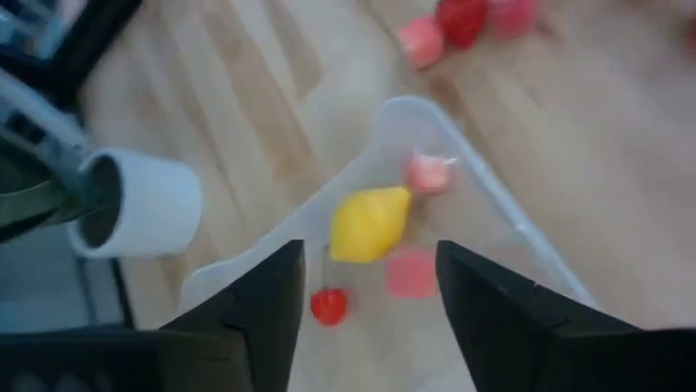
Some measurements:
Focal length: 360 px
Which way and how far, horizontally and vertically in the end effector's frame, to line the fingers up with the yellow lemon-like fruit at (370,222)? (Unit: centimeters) right: 0.3 cm / down: 3.4 cm
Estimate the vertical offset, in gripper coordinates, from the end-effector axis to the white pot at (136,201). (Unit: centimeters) down: 5.0 cm
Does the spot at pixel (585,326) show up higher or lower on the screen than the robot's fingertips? lower
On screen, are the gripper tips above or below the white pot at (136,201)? below
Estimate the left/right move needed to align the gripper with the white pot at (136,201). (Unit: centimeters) left: 18.1 cm
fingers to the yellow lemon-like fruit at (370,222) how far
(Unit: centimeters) 10.1 cm
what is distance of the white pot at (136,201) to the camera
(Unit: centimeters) 28.5 cm
